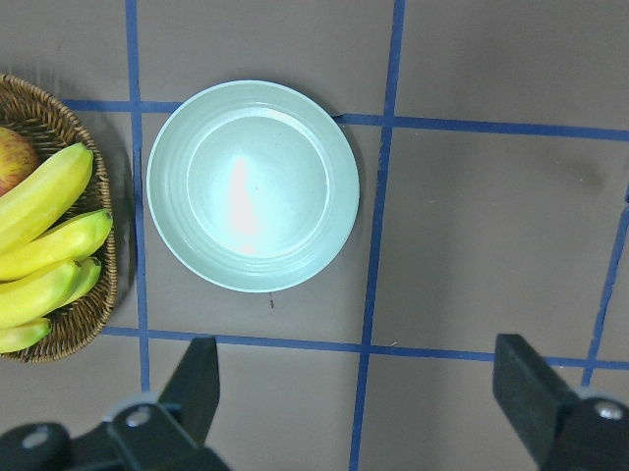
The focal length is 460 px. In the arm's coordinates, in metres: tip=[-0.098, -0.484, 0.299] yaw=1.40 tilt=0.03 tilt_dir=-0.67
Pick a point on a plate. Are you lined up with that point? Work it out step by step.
Plate: pixel (254, 188)
Where the gripper would land: (345, 206)
Offset right in the picture: about -0.087 m
Offset up in the picture: about 0.016 m
Picture right, in the arm's axes = (cos(yaw), sin(yaw)) = (cos(1.40), sin(1.40)) = (0.170, 0.985)
Picture up, in the arm's axes = (-sin(yaw), cos(yaw)) = (-0.985, 0.170)
Move = offset right * picture right + offset up * picture up = -0.087 * (0.170, 0.985) + 0.016 * (-0.985, 0.170) = (-0.031, -0.083) m
Goal = tip + move = (-0.098, -0.484) + (-0.031, -0.083) = (-0.129, -0.567) m
Length of the move = sqrt((-0.031)^2 + (-0.083)^2) = 0.089 m
Lined up (within 0.02 m)? 0.089 >= 0.02, so no
